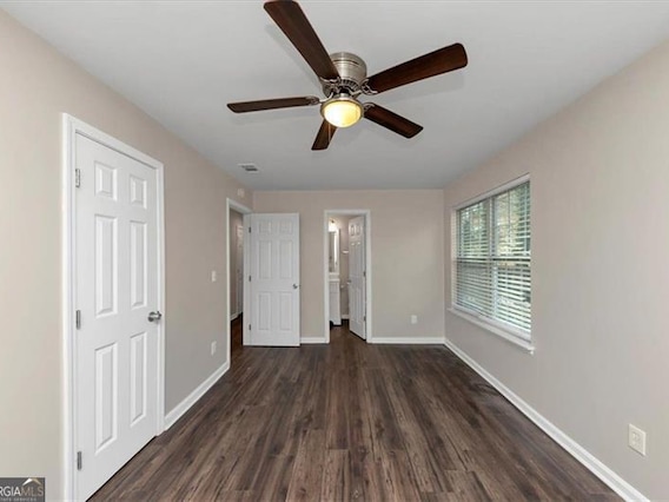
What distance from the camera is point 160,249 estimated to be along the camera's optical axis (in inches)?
97.2

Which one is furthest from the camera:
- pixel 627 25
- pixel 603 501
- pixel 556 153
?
pixel 556 153

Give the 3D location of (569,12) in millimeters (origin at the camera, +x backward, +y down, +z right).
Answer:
(-1273, -1000, 988)

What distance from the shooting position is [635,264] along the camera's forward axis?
161 centimetres

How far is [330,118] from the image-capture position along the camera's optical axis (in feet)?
4.92

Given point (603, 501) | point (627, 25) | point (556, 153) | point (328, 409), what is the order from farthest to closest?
point (328, 409) → point (556, 153) → point (603, 501) → point (627, 25)

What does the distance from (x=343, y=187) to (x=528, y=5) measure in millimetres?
3467

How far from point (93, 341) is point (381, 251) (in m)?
3.68

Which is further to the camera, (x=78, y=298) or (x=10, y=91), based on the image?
(x=78, y=298)

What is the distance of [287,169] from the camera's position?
3640 millimetres

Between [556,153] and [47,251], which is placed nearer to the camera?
[47,251]

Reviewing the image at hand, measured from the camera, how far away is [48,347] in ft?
5.17

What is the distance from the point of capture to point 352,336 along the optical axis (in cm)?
521

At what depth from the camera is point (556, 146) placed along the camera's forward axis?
2210 mm

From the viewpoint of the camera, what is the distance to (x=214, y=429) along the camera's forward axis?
2489 mm

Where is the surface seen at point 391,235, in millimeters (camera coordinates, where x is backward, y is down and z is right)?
(-4814, -247, 893)

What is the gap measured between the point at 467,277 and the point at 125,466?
380cm

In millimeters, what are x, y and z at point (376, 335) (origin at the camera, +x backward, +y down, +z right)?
(-4818, 1295, 657)

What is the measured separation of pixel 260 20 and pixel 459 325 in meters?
3.93

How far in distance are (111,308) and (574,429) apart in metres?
3.08

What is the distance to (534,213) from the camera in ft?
8.19

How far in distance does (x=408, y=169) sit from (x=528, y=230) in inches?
58.9

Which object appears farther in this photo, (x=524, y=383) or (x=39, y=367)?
(x=524, y=383)
